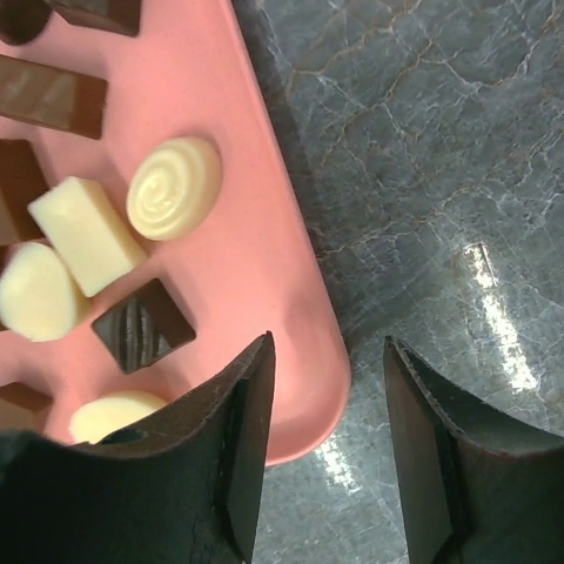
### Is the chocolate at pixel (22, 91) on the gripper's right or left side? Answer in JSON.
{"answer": "left"}

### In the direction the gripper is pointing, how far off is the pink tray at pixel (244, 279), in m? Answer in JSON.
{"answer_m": 0.027}

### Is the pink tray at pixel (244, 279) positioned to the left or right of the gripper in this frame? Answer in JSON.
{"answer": "left"}

